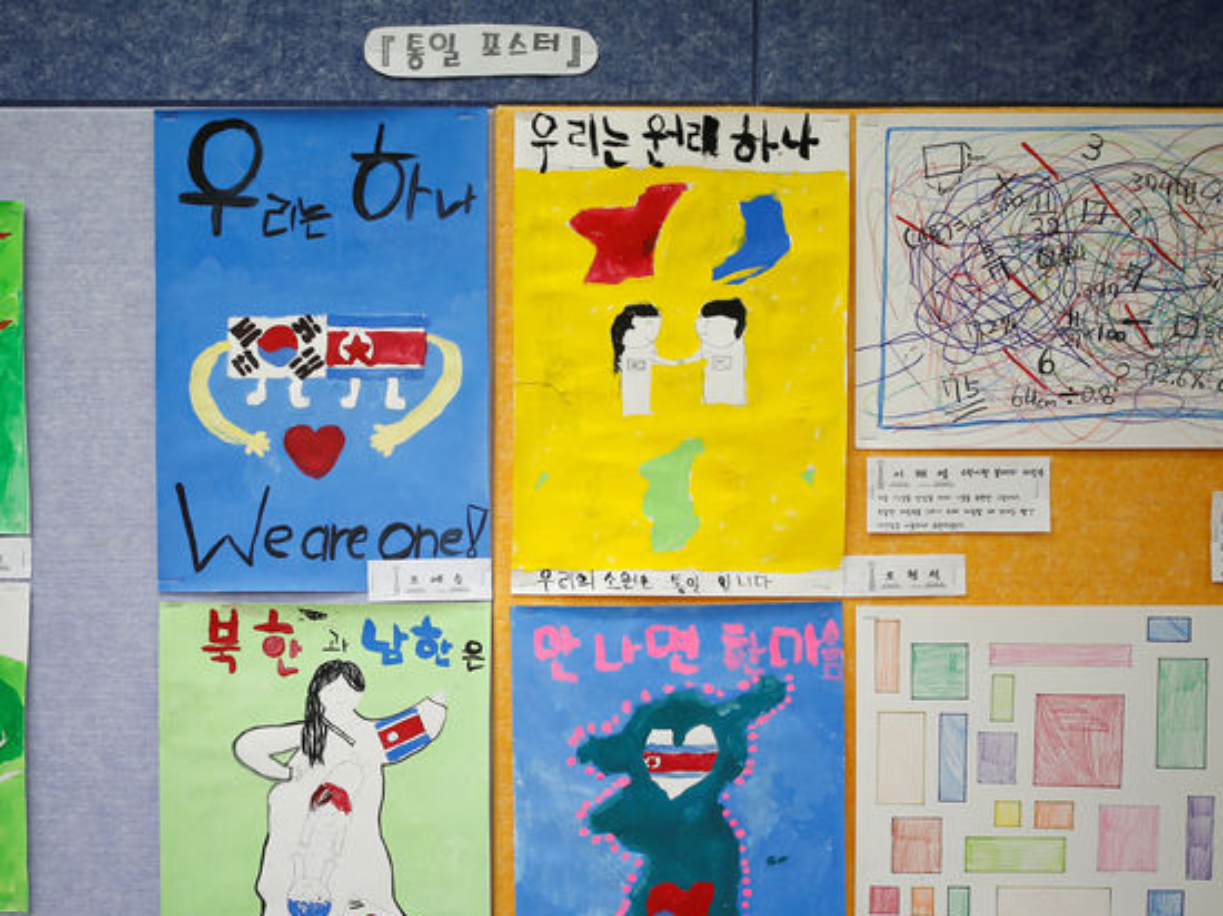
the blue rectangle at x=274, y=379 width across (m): 0.269
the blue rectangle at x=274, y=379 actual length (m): 0.389
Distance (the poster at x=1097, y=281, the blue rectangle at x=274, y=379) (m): 0.679
